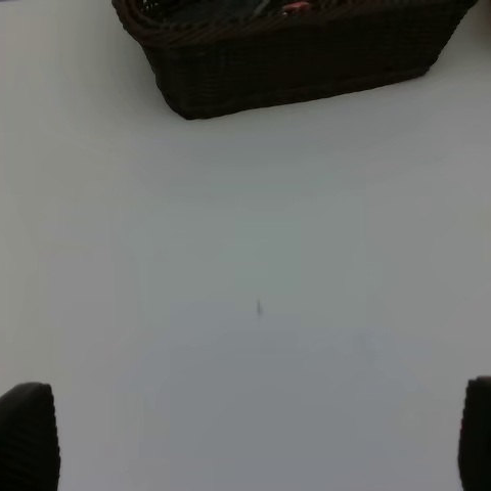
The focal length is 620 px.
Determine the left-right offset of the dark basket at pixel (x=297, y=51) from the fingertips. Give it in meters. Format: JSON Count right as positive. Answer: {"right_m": 0.041}
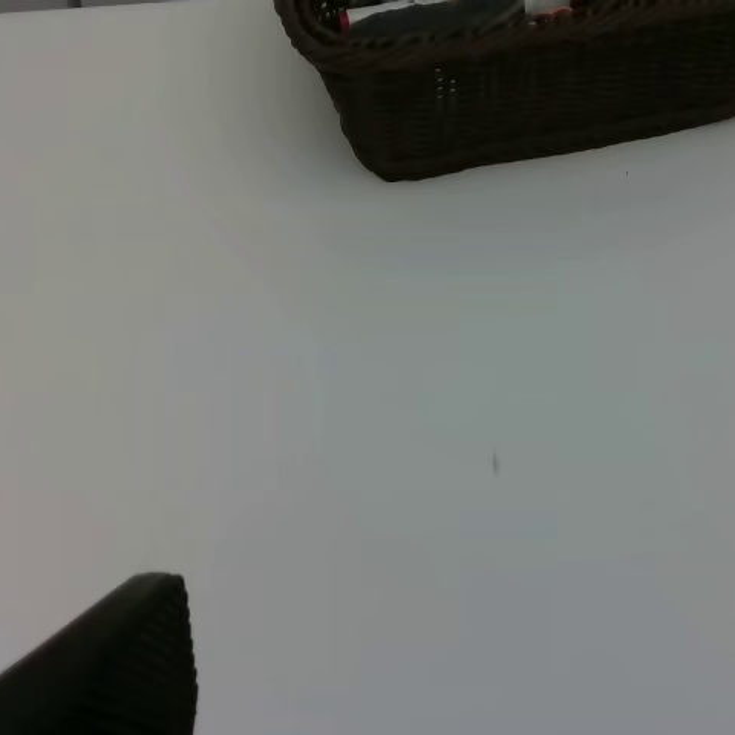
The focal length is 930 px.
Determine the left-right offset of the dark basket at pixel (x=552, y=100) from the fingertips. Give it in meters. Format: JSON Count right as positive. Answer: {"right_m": 0.043}
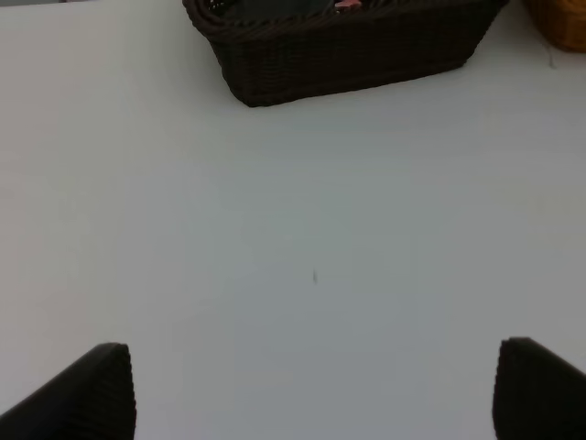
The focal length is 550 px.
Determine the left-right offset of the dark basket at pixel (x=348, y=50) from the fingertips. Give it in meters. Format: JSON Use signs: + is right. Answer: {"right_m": 0.042}
